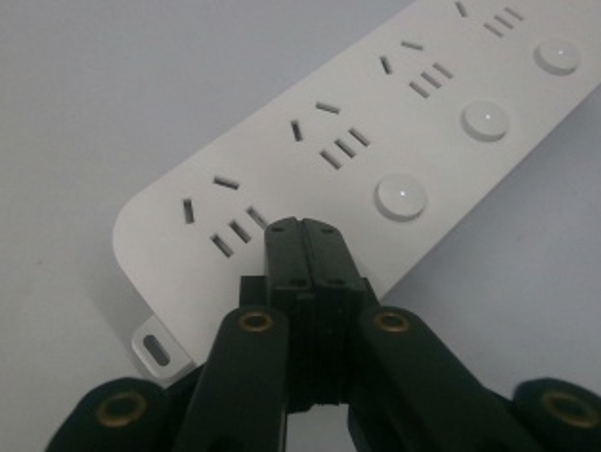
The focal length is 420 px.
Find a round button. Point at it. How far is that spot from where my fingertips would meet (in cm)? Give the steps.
Where the fingertips would meet: at (286, 253), depth ≈ 11.2 cm
Round button: at (399, 190), depth ≈ 11.9 cm
Forward = object depth − fingertip depth = 11.9 − 11.2 = 0.7 cm
Right of the fingertips ≈ 3.3 cm
Down from the fingertips ≈ -1.8 cm
Straight-line distance = √(forward² + right² + down²) = √(0.7² + 3.3² + (-1.8)²) = 3.8 cm
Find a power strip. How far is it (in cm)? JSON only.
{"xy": [381, 146], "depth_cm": 12.7}
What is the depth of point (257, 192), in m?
0.120
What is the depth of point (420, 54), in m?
0.143
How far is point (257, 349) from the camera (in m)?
0.064
